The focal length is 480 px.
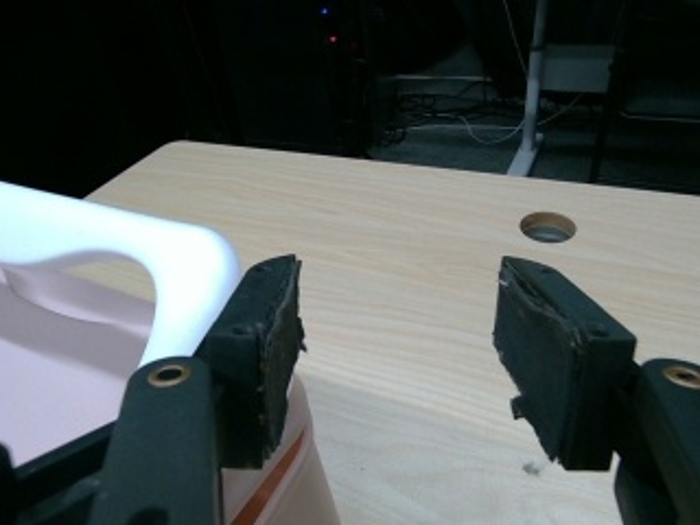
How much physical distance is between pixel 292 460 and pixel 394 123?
79.48 inches

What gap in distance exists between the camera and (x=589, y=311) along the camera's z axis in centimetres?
7.5

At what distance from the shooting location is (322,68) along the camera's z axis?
161.4 centimetres

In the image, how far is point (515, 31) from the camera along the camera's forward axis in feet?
5.646

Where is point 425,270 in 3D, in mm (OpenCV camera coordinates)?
(67, 7, 418)

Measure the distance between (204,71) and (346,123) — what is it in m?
0.525

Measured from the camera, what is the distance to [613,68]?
1.071 metres

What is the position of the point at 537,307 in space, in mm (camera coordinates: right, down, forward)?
(32, 8, 81)

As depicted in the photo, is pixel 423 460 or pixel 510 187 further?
pixel 510 187

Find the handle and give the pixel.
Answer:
(60, 232)

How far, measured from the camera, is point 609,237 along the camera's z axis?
41.5cm

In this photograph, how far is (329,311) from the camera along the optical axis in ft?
1.295

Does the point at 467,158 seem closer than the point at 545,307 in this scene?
No

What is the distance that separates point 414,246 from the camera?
1.460ft

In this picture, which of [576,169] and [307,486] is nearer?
[307,486]

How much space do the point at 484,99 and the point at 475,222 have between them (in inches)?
73.23

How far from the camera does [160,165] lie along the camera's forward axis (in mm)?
650

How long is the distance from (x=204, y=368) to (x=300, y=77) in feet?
5.658
